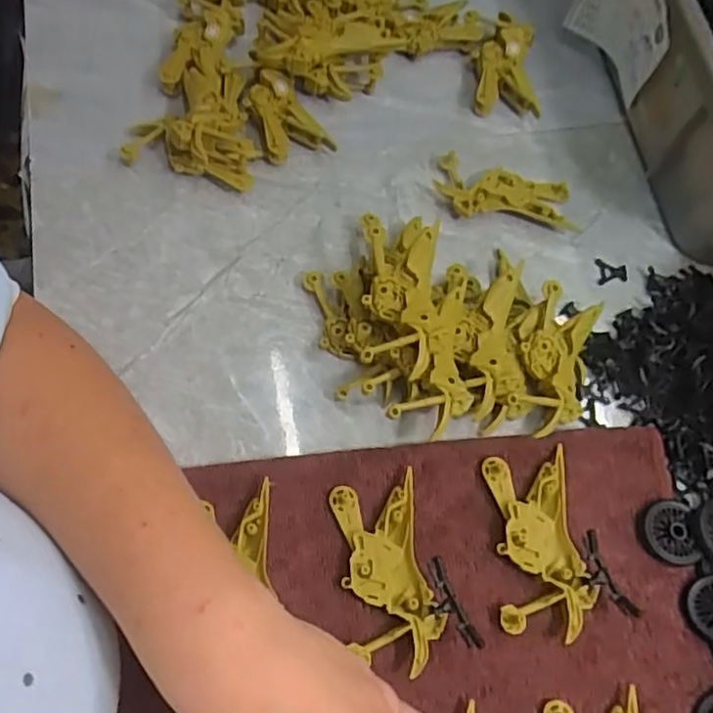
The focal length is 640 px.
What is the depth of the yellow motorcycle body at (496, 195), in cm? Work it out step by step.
Edge pixels: (434, 187), (573, 225)
Actual size ~ 10.4 cm
Apparent size = sqrt((573 - 434)**2 + (225 - 187)**2) = 144 px
Depth = focal length * actual size / apparent size = 640 * 10.4 / 144 = 46.2 cm
